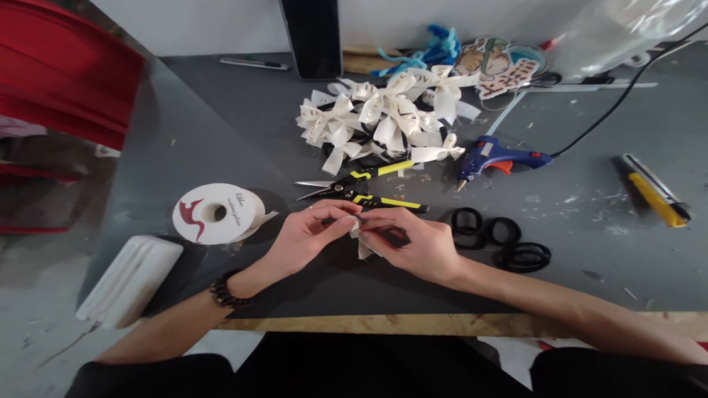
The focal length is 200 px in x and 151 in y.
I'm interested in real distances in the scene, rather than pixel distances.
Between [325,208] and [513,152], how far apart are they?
294 millimetres

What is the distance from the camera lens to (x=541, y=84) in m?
0.345

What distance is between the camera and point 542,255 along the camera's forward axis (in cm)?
27.3

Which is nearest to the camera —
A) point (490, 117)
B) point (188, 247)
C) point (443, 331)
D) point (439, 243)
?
point (439, 243)

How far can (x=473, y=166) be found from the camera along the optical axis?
296 millimetres

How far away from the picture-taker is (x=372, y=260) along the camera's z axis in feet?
0.930

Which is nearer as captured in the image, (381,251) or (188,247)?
(381,251)

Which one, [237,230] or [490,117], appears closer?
[237,230]

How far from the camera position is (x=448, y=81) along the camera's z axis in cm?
28.5

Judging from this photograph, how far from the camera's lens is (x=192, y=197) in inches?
11.25

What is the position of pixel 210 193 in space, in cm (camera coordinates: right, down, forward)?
(-20.9, -1.0, 28.6)

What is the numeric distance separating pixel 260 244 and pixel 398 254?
0.206 metres

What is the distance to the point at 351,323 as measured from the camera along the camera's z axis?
26.7cm

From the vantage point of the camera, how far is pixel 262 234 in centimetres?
29.7

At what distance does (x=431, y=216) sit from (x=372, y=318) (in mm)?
209

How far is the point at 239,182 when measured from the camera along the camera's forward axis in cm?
31.9

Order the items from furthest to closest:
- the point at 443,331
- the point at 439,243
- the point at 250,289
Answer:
the point at 443,331, the point at 250,289, the point at 439,243

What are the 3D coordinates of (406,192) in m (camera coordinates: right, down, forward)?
(0.082, -0.014, 0.310)

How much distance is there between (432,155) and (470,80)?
138mm

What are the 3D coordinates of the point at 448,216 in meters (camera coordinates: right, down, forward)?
(0.142, 0.035, 0.302)

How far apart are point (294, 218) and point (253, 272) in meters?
0.093

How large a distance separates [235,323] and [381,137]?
1.317 feet

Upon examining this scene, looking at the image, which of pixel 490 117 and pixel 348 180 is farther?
pixel 490 117
